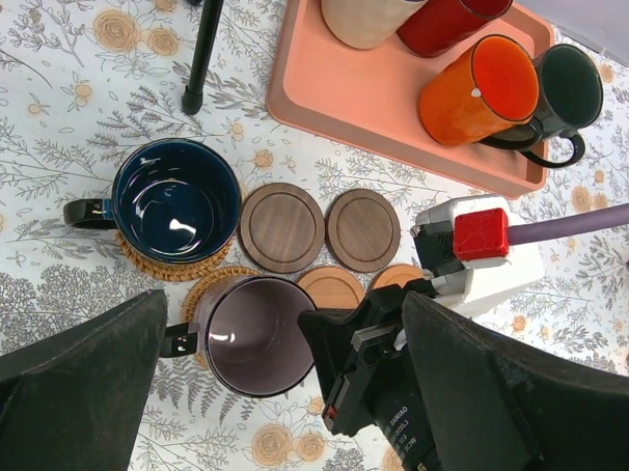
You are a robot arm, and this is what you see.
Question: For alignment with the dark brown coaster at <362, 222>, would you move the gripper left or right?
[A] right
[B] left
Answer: [A]

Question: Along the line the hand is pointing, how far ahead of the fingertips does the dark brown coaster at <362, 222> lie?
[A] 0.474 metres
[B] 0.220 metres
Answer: [B]

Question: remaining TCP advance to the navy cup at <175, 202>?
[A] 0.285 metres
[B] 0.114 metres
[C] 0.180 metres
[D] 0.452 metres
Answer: [C]

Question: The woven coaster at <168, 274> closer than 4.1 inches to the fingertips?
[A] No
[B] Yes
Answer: [A]

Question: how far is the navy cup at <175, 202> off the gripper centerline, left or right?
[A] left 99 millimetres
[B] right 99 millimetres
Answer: [A]

